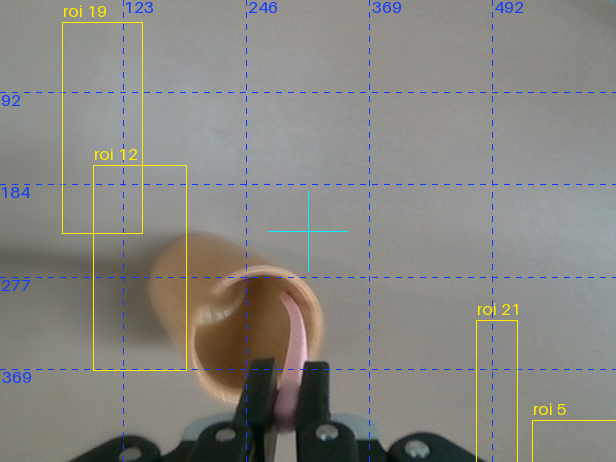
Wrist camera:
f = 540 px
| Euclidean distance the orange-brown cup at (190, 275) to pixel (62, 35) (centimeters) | 18.0 |
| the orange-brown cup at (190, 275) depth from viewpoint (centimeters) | 33.7 |
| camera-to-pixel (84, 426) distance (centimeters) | 40.2 |
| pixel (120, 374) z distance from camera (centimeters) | 40.6 |
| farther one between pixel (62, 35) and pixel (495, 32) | pixel (495, 32) |
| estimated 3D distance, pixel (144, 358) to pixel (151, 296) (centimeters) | 5.4 |
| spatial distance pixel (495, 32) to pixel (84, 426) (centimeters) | 47.7 |
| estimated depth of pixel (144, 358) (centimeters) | 41.1 |
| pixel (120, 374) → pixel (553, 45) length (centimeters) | 49.4 |
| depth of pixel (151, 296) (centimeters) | 38.9 |
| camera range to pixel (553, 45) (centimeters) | 52.0 |
